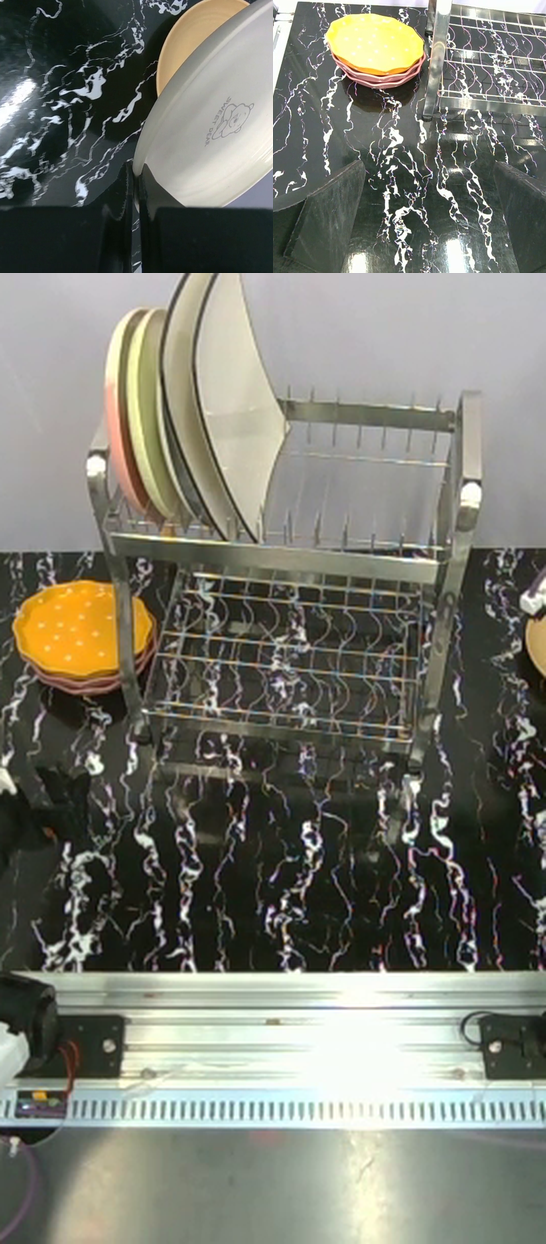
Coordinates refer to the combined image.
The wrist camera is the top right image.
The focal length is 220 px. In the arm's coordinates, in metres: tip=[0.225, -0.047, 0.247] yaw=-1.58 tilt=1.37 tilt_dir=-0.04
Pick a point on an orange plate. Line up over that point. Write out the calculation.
Orange plate: pixel (376, 42)
Going straight down, the gripper lands at: (414, 220)
Gap right in the image ~ -0.100 m
Gap up in the image ~ 0.352 m
Image right, in the arm's axes = (cos(yaw), sin(yaw)) = (cos(-1.58), sin(-1.58)) = (-0.009, -1.000)
Image up, in the arm's axes = (-sin(yaw), cos(yaw)) = (1.000, -0.009)
Move = gap right * image right + gap up * image up = -0.100 * (-0.009, -1.000) + 0.352 * (1.000, -0.009) = (0.353, 0.097) m
New position = tip + move = (0.225, -0.047) + (0.353, 0.097) = (0.578, 0.050) m
Distance to move = sqrt(0.353**2 + 0.097**2) = 0.366 m
Lined up before moving (within 0.02 m)? 0.366 >= 0.02, so no
